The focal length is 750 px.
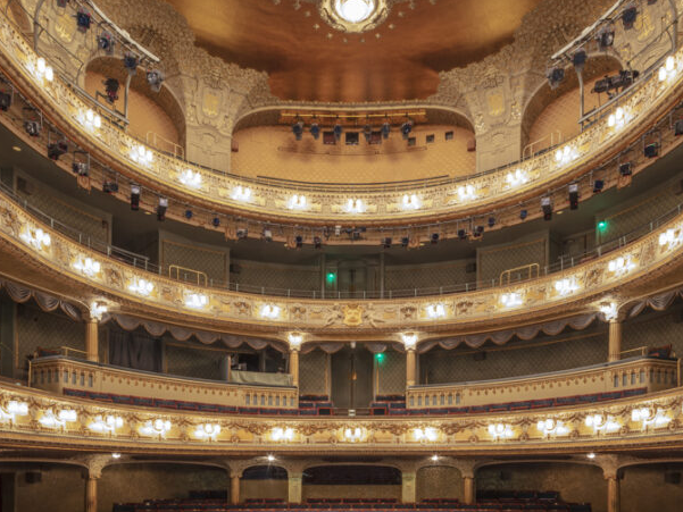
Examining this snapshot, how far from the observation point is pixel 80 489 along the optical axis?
861 inches

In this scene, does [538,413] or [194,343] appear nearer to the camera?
[538,413]

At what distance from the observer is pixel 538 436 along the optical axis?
65.6 ft

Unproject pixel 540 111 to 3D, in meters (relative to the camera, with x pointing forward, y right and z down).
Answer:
(27.02, 7.22, -5.24)

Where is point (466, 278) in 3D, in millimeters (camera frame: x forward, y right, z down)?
(28234, 4708, 845)

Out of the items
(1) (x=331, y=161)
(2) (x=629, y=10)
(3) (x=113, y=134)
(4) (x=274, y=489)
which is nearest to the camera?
(2) (x=629, y=10)

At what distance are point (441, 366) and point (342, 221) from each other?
662cm

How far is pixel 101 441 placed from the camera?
1830 centimetres

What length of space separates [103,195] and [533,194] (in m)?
13.3

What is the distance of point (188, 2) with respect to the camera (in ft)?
80.2

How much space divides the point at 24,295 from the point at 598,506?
17.2 metres

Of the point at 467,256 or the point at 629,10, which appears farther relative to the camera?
the point at 467,256

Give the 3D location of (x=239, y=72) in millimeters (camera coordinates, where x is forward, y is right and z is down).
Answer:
(27898, -3796, -6854)

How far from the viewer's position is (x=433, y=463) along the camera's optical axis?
23.4m

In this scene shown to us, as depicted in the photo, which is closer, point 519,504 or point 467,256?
point 519,504

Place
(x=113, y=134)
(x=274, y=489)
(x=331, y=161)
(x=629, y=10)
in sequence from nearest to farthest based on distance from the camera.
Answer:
(x=629, y=10), (x=113, y=134), (x=274, y=489), (x=331, y=161)

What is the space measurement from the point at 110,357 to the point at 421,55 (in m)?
14.9

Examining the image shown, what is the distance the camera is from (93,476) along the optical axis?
1970cm

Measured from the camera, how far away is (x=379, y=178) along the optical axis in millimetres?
30237

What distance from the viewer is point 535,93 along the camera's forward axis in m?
26.2

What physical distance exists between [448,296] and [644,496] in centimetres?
834

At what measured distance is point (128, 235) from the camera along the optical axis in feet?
86.2

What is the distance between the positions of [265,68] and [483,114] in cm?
829
